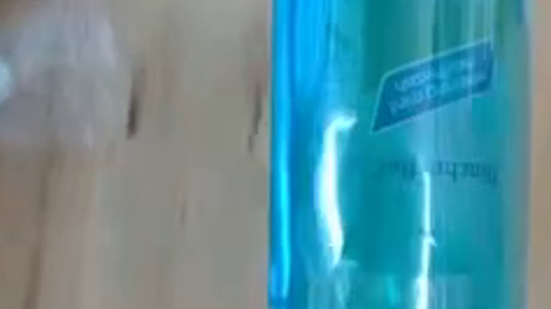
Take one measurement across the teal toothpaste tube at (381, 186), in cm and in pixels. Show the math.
True span ≈ 3.1 cm
Opposite edges: (274, 185), (527, 189)
Span in the image = √((527 − 274)² + (189 − 185)²) = 253 px
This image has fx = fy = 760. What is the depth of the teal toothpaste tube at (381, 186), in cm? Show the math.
Depth = focal length × true span ÷ span in the image = 760 × 3.1 ÷ 253 = 9.3 cm
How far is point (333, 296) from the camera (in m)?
0.088
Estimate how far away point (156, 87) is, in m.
0.163
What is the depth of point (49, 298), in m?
0.161
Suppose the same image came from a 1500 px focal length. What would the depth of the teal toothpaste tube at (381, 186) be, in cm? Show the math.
Depth = focal length × true span ÷ span in the image = 1500 × 3.1 ÷ 253 = 18.4 cm
